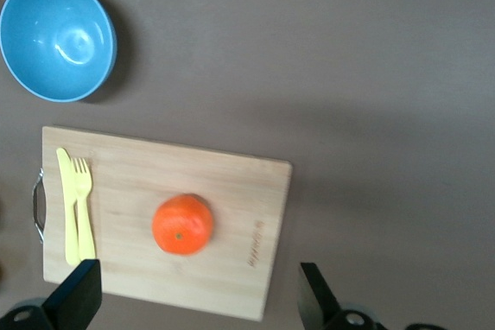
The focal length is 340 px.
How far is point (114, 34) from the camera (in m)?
0.380
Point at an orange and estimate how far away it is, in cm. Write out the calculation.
Location: (182, 221)
Edges: (152, 224), (212, 224)
Span in pixels = 212 - 152 = 60 px
Physical span ~ 7.4 cm
Depth = focal length * physical span / span in pixels = 340 * 7.4 / 60 = 41.9 cm
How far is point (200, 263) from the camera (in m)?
0.471
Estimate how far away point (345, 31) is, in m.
0.394
